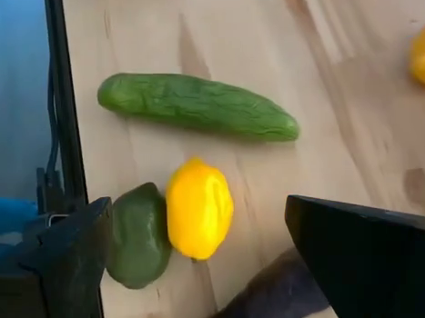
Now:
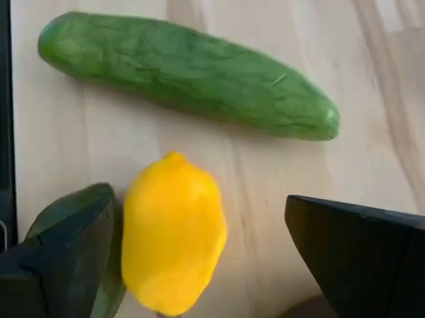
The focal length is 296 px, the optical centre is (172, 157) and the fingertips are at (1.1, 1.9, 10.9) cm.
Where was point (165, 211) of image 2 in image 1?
[192, 193]
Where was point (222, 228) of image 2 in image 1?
[230, 205]
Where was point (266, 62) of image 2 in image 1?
[246, 95]
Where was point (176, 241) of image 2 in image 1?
[201, 214]
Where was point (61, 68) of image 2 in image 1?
[113, 109]
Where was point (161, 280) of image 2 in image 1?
[193, 237]
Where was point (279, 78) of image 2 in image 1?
[255, 104]
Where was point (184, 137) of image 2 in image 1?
[199, 147]
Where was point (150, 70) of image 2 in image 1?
[174, 107]
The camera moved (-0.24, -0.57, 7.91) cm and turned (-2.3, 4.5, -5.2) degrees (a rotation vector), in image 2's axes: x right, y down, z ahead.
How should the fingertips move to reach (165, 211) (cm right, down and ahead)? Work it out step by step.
Match in image 1: (192, 193)
Lens distortion: small
Without the rotation = (192, 193) rotated by (2.3, -4.5, 5.2) degrees = (166, 182)
Disparity in y = 182 − 211 = -29 px
Pixels from centre = 182 − 157 = 25 px
Depth = (focal length × move down − pixels from centre × move ahead) / disparity = (296 × (-0.57) − 25 × 7.91) / (-29) = (-168.72 − 197.75) / (-29) = -366.47 / (-29) = 12.6 cm
Right of the camera = (x − centre x) × depth / focal length = (165 − 172) × 12.6 / 296 = -0.3 cm
Down from the camera = (y − centre y) × depth / focal length = (211 − 157) × 12.6 / 296 = 2.3 cm
Offset = (right, down, depth) − fingertips = (-0.3, 2.3, 12.6) − (1.1, 1.9, 10.9) = (-1.4, 0.4, 1.7) cm
Between the fingers? no
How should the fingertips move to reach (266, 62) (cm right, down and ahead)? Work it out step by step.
Match in image 1: (246, 95)
Lens distortion: small
Without the rotation = (246, 95) rotated by (2.3, -4.5, 5.2) degrees = (228, 90)
Disparity in x = 228 − 266 = -38 px
Pixels from centre = 228 − 172 = 56 px
Depth = (focal length × move right − pixels from centre × move ahead) / disparity = (296 × (-0.24) − 56 × 7.91) / (-38) = (-71.04 − 442.96) / (-38) = -514 / (-38) = 13.5 cm
Right of the camera = (x − centre x) × depth / focal length = (266 − 172) × 13.5 / 296 = 4.3 cm
Down from the camera = (y − centre y) × depth / focal length = (62 − 157) × 13.5 / 296 = -4.3 cm
Offset = (right, down, depth) − fingertips = (4.3, -4.3, 13.5) − (1.1, 1.9, 10.9) = (3.2, -6.2, 2.6) cm
Between the fingers? no
